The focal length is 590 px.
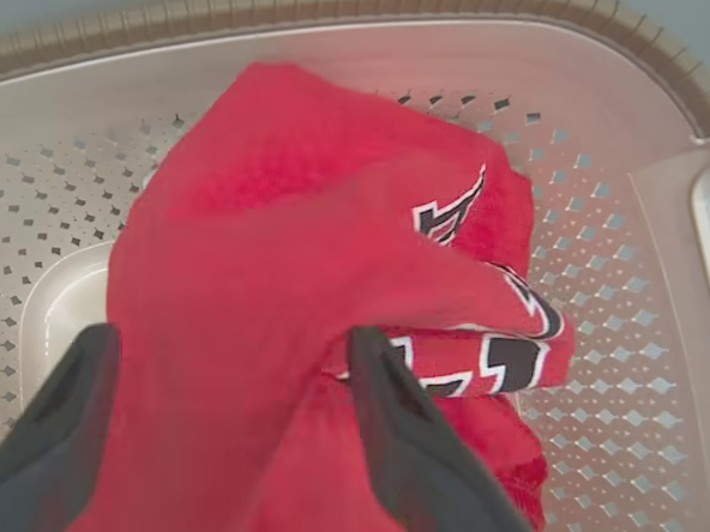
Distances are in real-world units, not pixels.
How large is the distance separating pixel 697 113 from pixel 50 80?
17.3 cm

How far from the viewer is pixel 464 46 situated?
6.89 inches

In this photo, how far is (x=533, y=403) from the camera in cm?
23.6

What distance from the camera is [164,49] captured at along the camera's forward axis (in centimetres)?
14.9

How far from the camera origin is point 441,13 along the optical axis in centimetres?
16.4

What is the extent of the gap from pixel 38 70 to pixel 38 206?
0.227 feet

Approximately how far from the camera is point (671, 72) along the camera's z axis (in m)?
0.173

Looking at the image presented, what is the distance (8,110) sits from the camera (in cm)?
14.8

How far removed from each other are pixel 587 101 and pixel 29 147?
16.9 cm

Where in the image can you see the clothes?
(270, 234)

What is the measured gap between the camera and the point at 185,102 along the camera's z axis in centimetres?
17.4

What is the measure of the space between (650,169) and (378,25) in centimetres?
9.0

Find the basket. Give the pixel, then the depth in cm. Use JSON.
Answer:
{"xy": [245, 6], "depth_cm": 14.6}

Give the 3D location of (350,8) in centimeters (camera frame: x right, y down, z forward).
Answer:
(-0.1, -6.7, 15.6)

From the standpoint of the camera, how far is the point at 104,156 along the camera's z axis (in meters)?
0.188

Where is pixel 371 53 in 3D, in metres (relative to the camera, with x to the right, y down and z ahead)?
(0.004, -0.061, 0.174)
